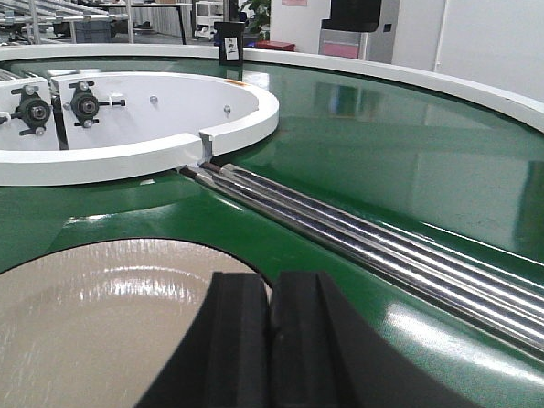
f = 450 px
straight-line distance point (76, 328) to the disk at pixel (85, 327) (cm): 0.6
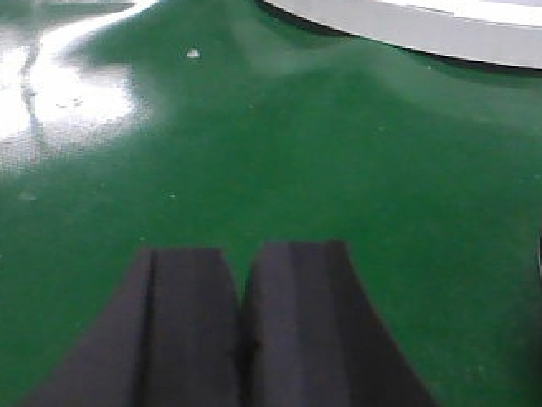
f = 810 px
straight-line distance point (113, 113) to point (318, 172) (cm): 13.5
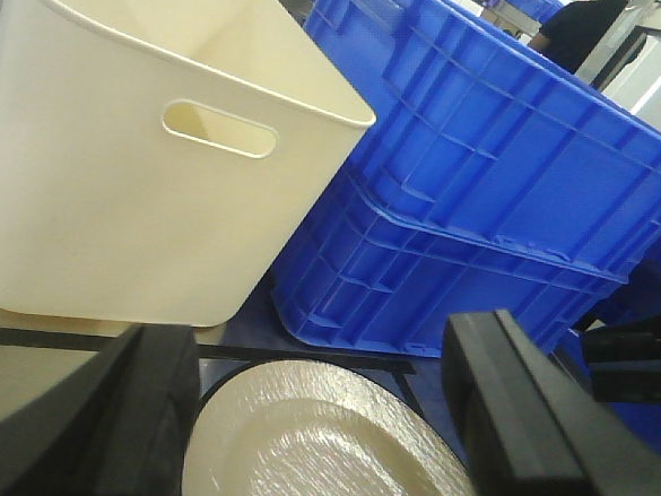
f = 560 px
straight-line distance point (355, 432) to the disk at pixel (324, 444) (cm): 2.8
